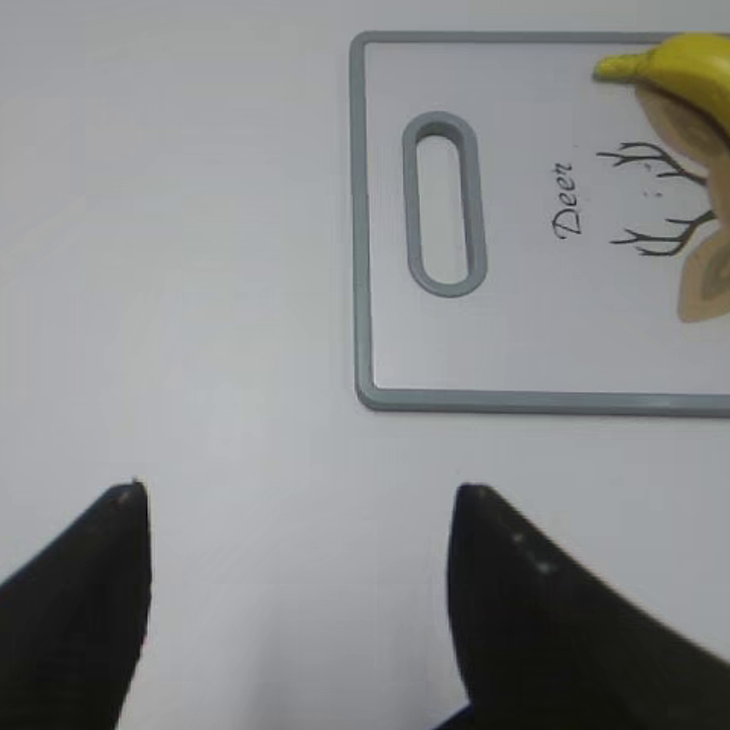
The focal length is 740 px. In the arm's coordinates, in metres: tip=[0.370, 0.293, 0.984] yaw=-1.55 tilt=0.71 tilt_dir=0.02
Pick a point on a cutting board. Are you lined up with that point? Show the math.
Cutting board: at (603, 292)
Where the gripper would land if lowered straight down: (288, 590)
Gap right in the picture ≈ 0.156 m
Gap up in the picture ≈ 0.145 m
Picture right, in the arm's axes = (cos(yaw), sin(yaw)) = (cos(-1.55), sin(-1.55)) = (0.021, -1.000)
Picture up, in the arm's axes = (-sin(yaw), cos(yaw)) = (1.000, 0.021)
Move = gap right × picture right + gap up × picture up = 0.156 × (0.021, -1.000) + 0.145 × (1.000, 0.021) = (0.148, -0.153) m
Target = tip + move = (0.370, 0.293) + (0.148, -0.153) = (0.518, 0.140) m
Distance to move = √(0.148² + (-0.153)²) = 0.213 m
Lined up (within 0.02 m)? 0.213 ≥ 0.02, so no
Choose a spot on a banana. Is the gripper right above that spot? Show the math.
Banana: at (714, 72)
Where the gripper would land if lowered straight down: (288, 590)
Gap right in the picture ≈ 0.219 m
Gap up in the picture ≈ 0.260 m
Picture right, in the arm's axes = (cos(yaw), sin(yaw)) = (cos(-1.55), sin(-1.55)) = (0.021, -1.000)
Picture up, in the arm's axes = (-sin(yaw), cos(yaw)) = (1.000, 0.021)
Move = gap right × picture right + gap up × picture up = 0.219 × (0.021, -1.000) + 0.260 × (1.000, 0.021) = (0.265, -0.214) m
Target = tip + move = (0.370, 0.293) + (0.265, -0.214) = (0.635, 0.079) m
Distance to move = √(0.265² + (-0.214)²) = 0.341 m
Lined up (within 0.02 m)? 0.341 ≥ 0.02, so no
